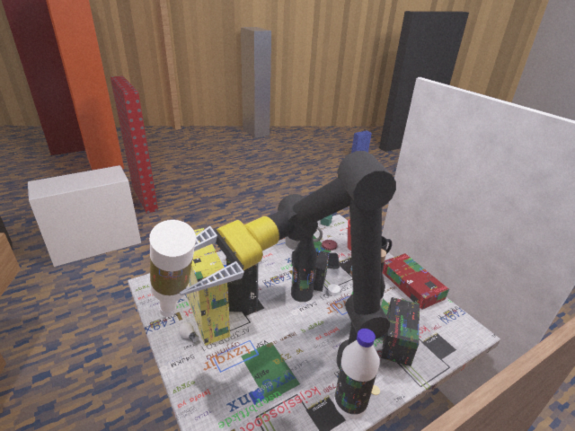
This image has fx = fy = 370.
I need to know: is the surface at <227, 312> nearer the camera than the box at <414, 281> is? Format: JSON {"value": true}
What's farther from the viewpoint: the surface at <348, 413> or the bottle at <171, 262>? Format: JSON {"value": "surface at <348, 413>"}
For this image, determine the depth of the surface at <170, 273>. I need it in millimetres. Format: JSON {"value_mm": 525}
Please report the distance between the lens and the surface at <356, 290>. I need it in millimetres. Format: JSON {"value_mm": 692}
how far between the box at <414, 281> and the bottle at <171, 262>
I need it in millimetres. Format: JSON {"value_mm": 726}
